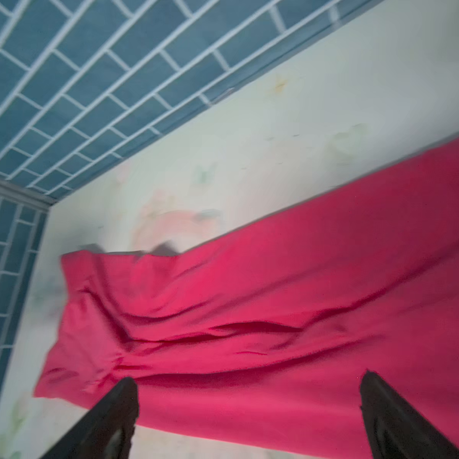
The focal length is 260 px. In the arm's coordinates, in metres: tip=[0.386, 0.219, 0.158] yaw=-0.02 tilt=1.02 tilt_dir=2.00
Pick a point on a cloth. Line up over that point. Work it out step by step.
Cloth: at (400, 278)
Where the gripper would land: (344, 370)
Error right in the image ≈ 0.051 m
Error up in the image ≈ 0.059 m
Image right, in the arm's axes = (cos(yaw), sin(yaw)) = (cos(-0.02), sin(-0.02)) = (1.000, -0.020)
Image up, in the arm's axes = (-sin(yaw), cos(yaw)) = (0.020, 1.000)
Move = error right · image right + error up · image up = 0.051 · (1.000, -0.020) + 0.059 · (0.020, 1.000) = (0.052, 0.058) m
Target = tip + move = (0.386, 0.219) + (0.052, 0.058) = (0.438, 0.277) m
Distance to move = √(0.052² + 0.058²) = 0.078 m
Lined up before the move (within 0.02 m)? 0.078 ≥ 0.02, so no
